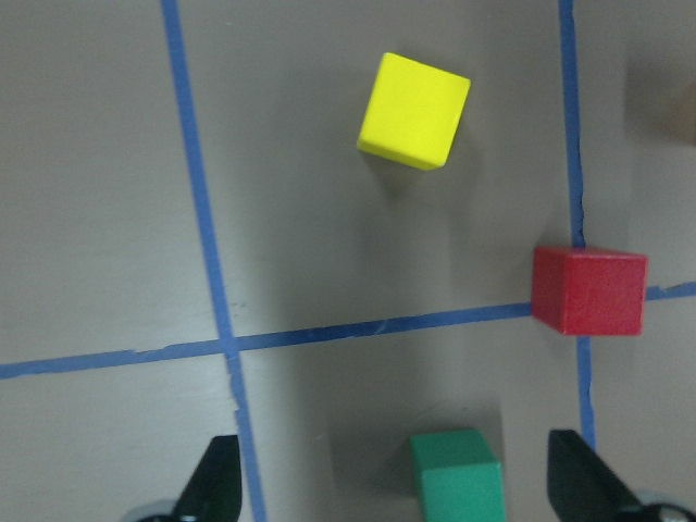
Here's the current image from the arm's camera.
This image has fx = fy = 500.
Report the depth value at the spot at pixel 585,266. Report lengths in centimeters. 29.1 centimeters
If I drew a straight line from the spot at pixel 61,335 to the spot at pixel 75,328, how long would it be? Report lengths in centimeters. 1.1 centimeters
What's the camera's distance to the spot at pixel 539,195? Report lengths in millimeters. 333 millimeters
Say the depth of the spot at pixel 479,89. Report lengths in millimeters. 322 millimeters
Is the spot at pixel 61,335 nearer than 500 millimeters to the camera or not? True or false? True
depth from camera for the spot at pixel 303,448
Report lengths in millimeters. 350 millimeters
